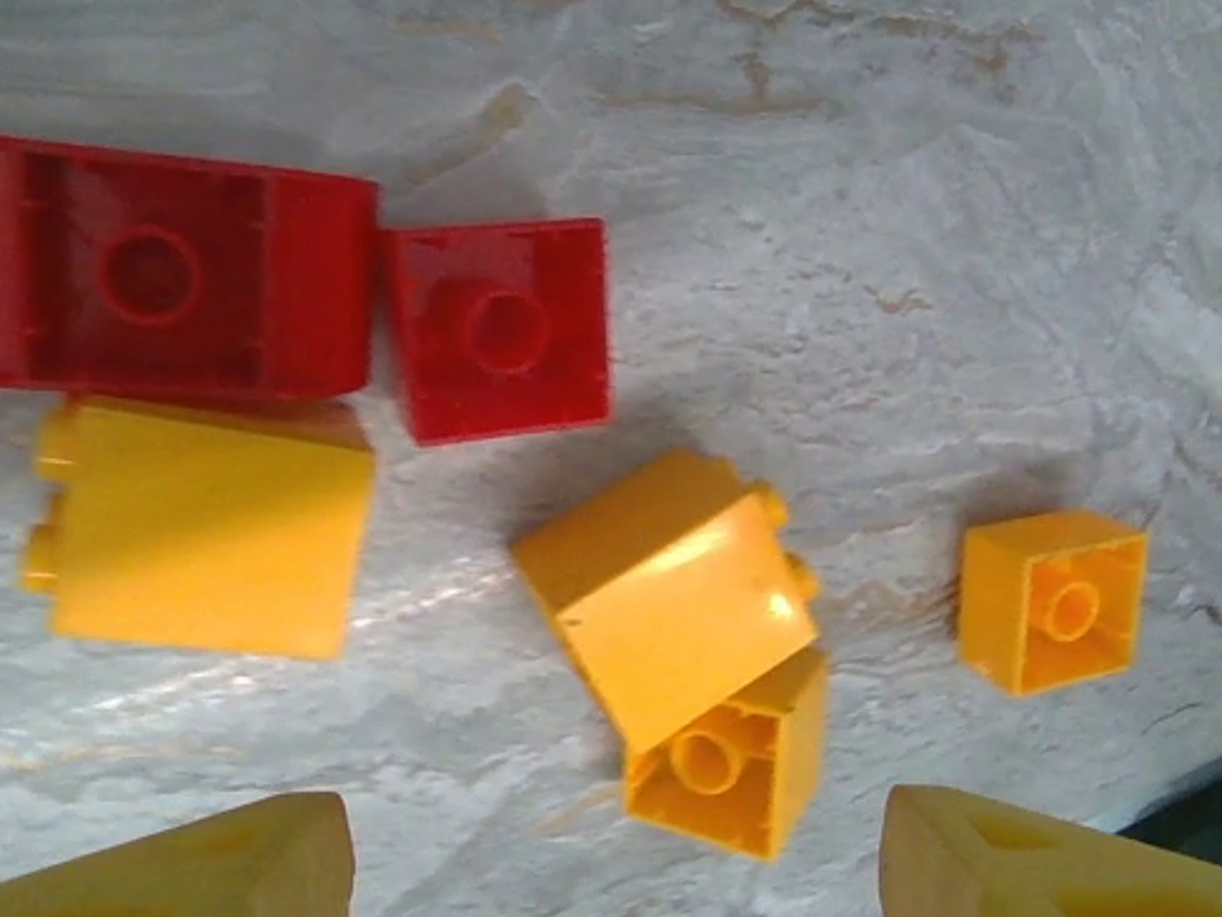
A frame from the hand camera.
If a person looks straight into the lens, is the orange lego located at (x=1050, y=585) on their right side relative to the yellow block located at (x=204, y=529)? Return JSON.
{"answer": "no"}
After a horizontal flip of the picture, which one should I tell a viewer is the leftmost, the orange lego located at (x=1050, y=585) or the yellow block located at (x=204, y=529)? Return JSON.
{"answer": "the orange lego"}
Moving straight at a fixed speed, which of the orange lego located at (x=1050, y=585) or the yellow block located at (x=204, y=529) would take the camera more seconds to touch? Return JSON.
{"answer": "the orange lego"}
